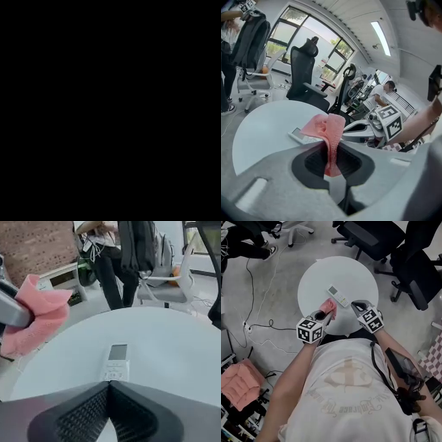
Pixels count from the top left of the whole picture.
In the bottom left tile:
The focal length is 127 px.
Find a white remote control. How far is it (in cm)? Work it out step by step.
Pixel: (115, 362)
Edges: (106, 362), (129, 362)
Size in pixels = 129 - 106 = 23 px
Actual size ≈ 4.4 cm
Depth = focal length * actual size / size in pixels = 127 * 4.4 / 23 = 24.3 cm
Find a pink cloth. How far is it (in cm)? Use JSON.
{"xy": [45, 327], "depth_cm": 12.9}
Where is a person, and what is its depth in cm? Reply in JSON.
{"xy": [99, 232], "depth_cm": 98.0}
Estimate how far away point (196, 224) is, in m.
0.507
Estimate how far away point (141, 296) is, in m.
1.124
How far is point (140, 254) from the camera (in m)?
0.803
